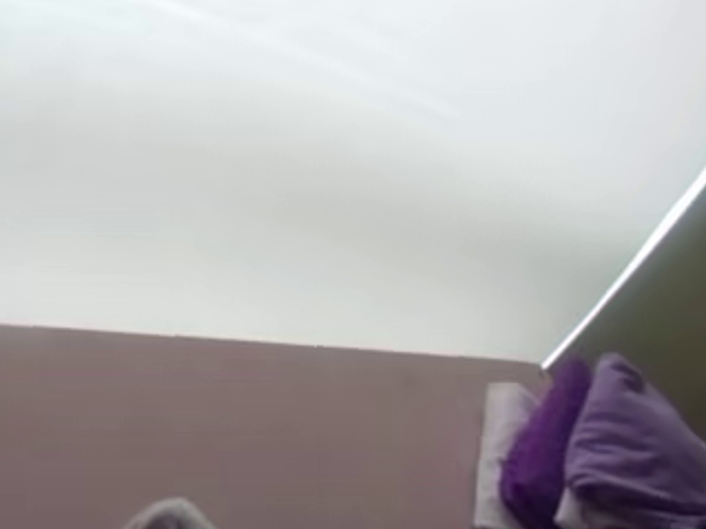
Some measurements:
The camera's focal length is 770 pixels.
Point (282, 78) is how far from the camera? Approx. 66 cm
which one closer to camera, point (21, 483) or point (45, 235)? Point (21, 483)
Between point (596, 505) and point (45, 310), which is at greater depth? Point (45, 310)
